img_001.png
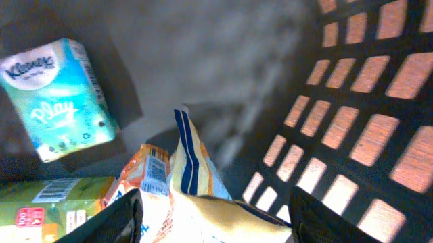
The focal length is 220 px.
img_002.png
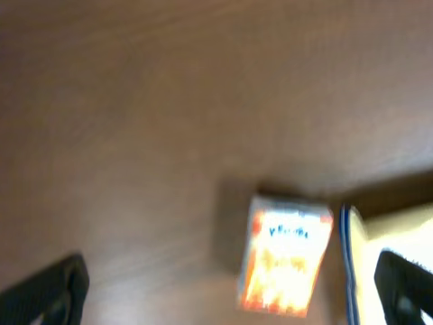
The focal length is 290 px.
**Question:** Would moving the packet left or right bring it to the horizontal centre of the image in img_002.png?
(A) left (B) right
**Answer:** (A) left

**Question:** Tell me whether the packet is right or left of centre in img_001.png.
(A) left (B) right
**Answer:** (A) left

